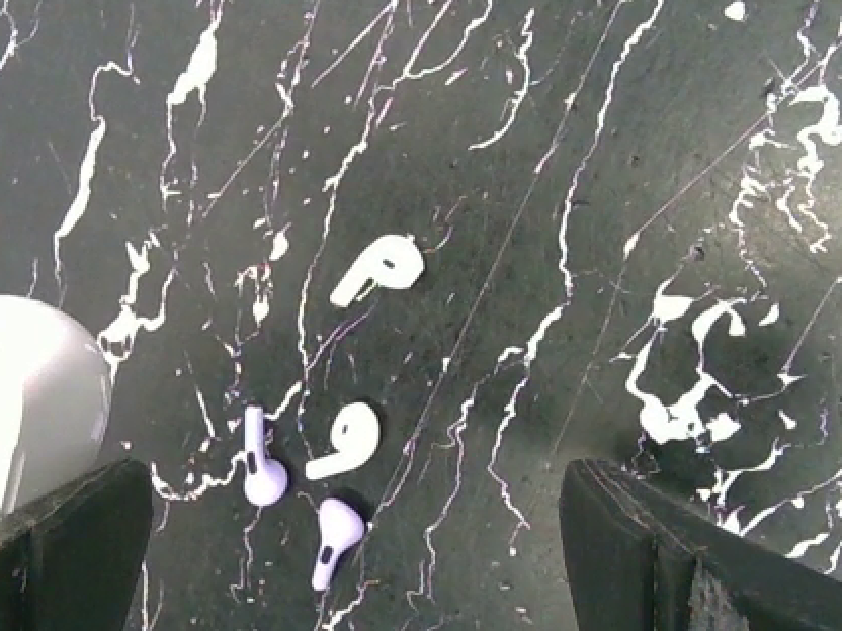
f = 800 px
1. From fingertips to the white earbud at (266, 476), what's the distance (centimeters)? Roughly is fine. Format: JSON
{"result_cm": 12}
